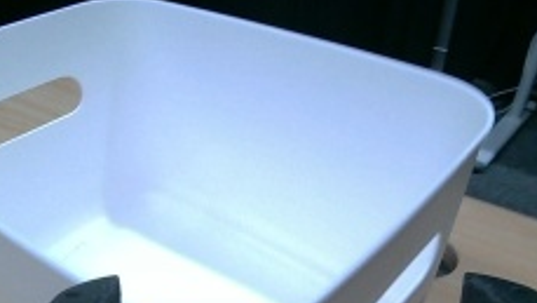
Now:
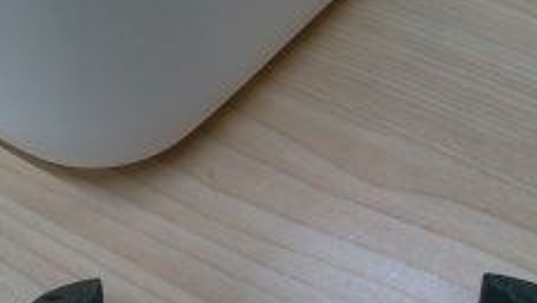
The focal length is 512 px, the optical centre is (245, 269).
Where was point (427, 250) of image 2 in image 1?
out of view
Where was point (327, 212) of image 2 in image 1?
out of view
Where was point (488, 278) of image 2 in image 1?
on the gripper
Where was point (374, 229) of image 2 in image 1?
out of view
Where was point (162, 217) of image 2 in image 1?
out of view
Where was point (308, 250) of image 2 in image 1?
out of view
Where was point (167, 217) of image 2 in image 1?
out of view
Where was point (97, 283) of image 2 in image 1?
on the gripper
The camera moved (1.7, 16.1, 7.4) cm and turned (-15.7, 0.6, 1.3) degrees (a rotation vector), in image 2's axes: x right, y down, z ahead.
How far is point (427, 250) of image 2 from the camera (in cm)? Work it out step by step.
Same point in image 1: out of view, so can't triangulate
Estimated depth ≈ 12.3 cm
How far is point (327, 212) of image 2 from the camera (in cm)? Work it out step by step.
Same point in image 1: out of view, so can't triangulate
Estimated depth ≈ 13.0 cm
